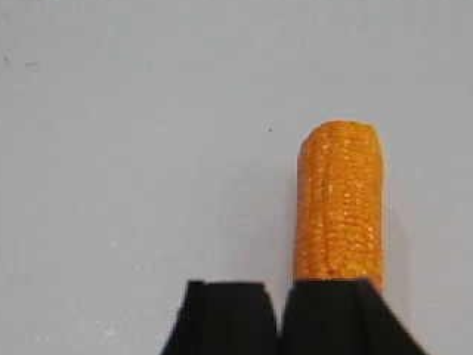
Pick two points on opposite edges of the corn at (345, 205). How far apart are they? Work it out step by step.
True size ≈ 3.9 cm
Endpoints: (298, 205), (382, 206)
Size in the image = sqrt((382 - 298)^2 + (206 - 205)^2) = 84 px
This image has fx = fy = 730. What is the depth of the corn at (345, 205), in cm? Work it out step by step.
Depth = focal length * true size / size in the image = 730 * 3.9 / 84 = 33.9 cm
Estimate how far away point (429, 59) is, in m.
0.53
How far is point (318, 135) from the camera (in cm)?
37.0
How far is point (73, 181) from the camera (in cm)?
41.1
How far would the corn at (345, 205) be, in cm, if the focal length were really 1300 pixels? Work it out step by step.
Depth = focal length * true size / size in the image = 1300 * 3.9 / 84 = 60.4 cm
